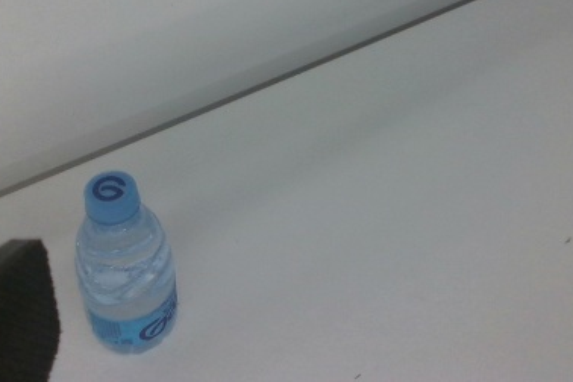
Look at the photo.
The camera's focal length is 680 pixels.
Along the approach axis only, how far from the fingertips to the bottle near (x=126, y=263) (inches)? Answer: ~11.2 inches
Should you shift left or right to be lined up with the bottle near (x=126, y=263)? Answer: left
